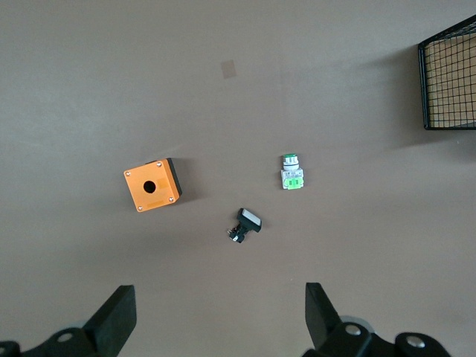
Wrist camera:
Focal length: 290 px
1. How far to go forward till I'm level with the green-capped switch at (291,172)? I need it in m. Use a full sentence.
The axial distance from the jaws to the green-capped switch at (291,172) is 0.37 meters.
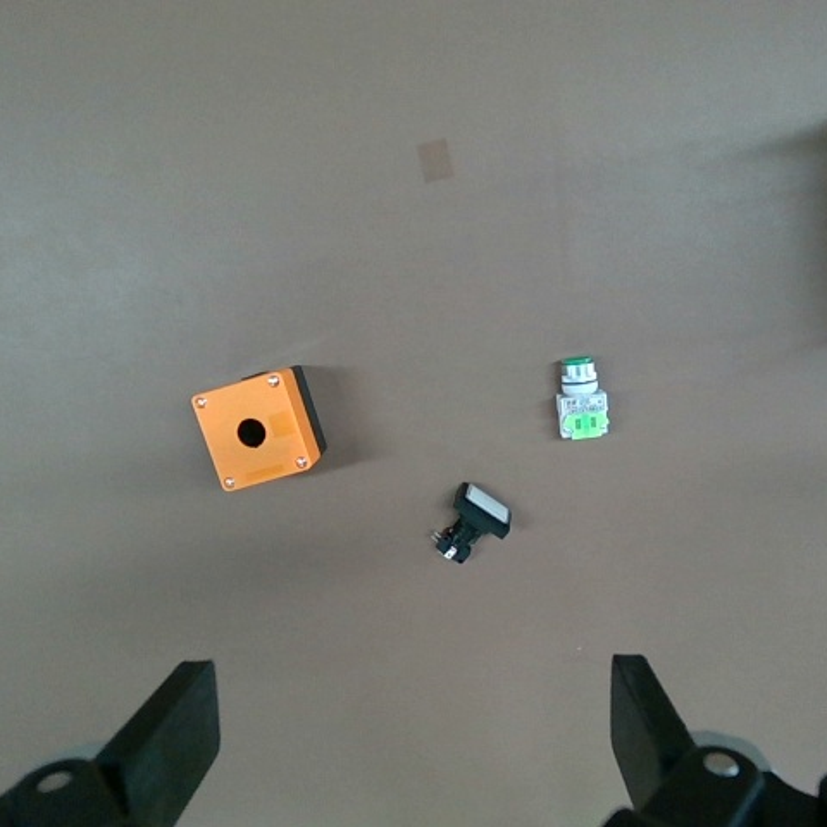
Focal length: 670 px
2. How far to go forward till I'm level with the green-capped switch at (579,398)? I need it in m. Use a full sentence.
The axial distance from the jaws to the green-capped switch at (579,398) is 0.37 meters.
